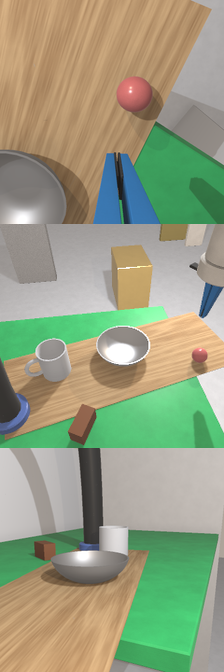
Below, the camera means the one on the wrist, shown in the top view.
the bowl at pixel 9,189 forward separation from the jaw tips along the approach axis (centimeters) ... 14.8
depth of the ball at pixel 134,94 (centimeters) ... 21.9
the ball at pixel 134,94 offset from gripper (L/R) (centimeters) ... right: 2.4
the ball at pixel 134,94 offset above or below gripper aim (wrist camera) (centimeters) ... up: 1.6
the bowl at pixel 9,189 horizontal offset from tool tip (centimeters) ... left: 14.3
